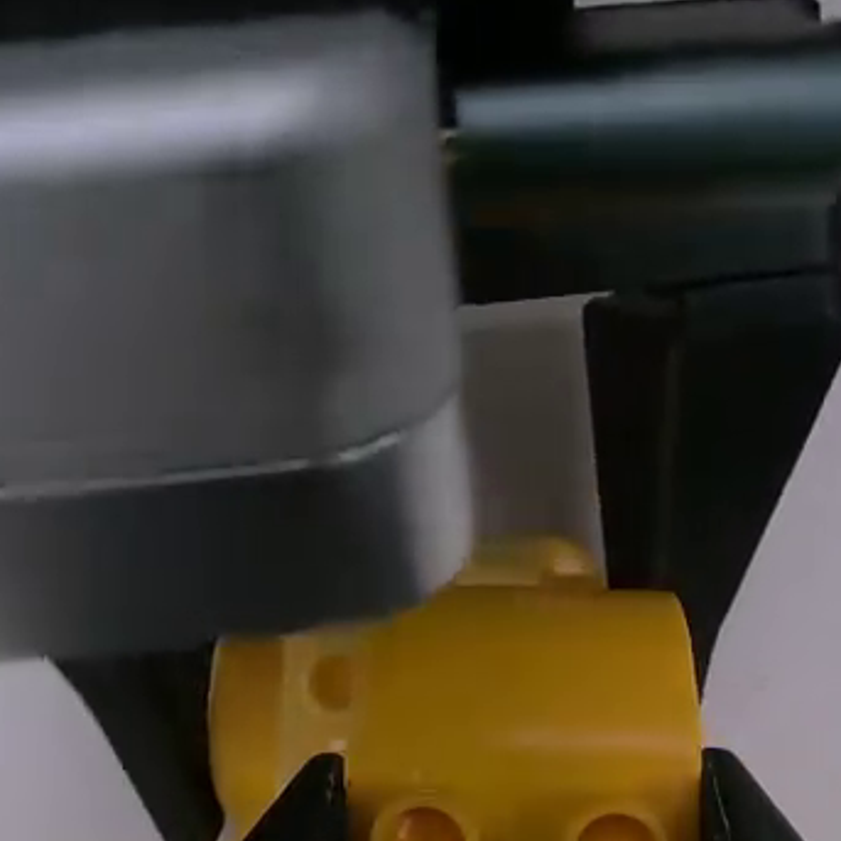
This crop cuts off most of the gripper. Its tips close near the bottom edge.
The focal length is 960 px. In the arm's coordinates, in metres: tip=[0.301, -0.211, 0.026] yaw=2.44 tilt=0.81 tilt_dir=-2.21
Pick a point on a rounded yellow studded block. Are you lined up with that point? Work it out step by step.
Rounded yellow studded block: at (525, 677)
Where the gripper would land if lowered vertically: (501, 812)
Offset right in the picture ≈ 0.003 m
Offset up in the picture ≈ 0.012 m
Picture right, in the arm's axes = (cos(yaw), sin(yaw)) = (cos(2.44), sin(2.44)) = (-0.764, 0.645)
Picture up, in the arm's axes = (-sin(yaw), cos(yaw)) = (-0.645, -0.764)
Move = offset right · picture right + offset up · picture up = 0.003 · (-0.764, 0.645) + 0.012 · (-0.645, -0.764) = (-0.010, -0.007) m
Target = tip + move = (0.301, -0.211) + (-0.010, -0.007) = (0.291, -0.218) m
Distance to move = √((-0.010)² + (-0.007)²) = 0.012 m
Lined up (within 0.02 m)? 0.012 < 0.02, so yes
